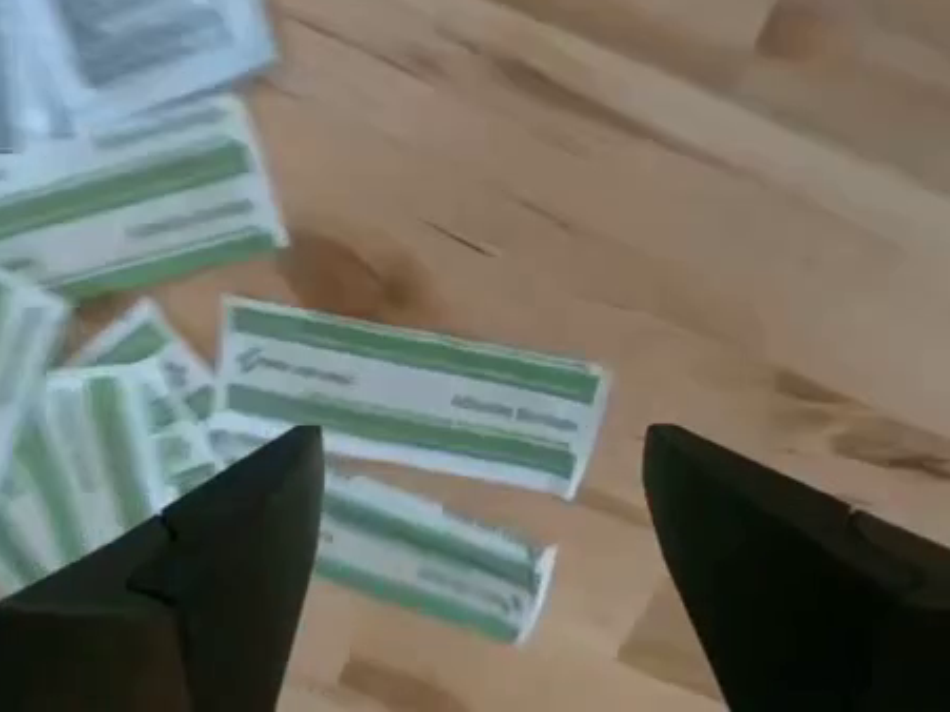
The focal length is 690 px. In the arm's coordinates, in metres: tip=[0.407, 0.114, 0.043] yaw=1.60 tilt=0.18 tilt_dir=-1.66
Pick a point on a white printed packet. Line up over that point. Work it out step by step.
White printed packet: at (424, 399)
Where the gripper would land: (515, 347)
Gap right in the image: about -0.020 m
Gap up in the image: about -0.014 m
Image right, in the arm's axes = (cos(yaw), sin(yaw)) = (cos(1.60), sin(1.60)) = (-0.029, 1.000)
Image up, in the arm's axes = (-sin(yaw), cos(yaw)) = (-1.000, -0.029)
Move = gap right * image right + gap up * image up = -0.020 * (-0.029, 1.000) + (-0.014) * (-1.000, -0.029) = (0.015, -0.020) m
Target = tip + move = (0.407, 0.114) + (0.015, -0.020) = (0.422, 0.094) m
Distance to move = sqrt(0.015^2 + (-0.020)^2) = 0.025 m
Lined up before moving (within 0.02 m)? 0.025 >= 0.02, so no
